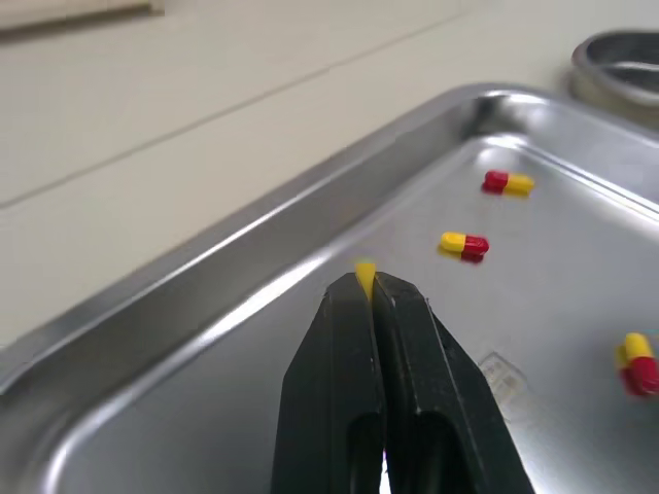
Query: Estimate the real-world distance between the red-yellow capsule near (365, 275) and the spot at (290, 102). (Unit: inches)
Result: 7.7 inches
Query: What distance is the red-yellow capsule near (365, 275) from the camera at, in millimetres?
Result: 96 millimetres
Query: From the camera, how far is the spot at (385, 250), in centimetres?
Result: 18.1 centimetres
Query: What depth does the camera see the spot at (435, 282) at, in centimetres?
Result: 16.9 centimetres
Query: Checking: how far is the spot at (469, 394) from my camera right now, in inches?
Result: 2.4 inches
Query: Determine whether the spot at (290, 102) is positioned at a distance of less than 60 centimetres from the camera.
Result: yes
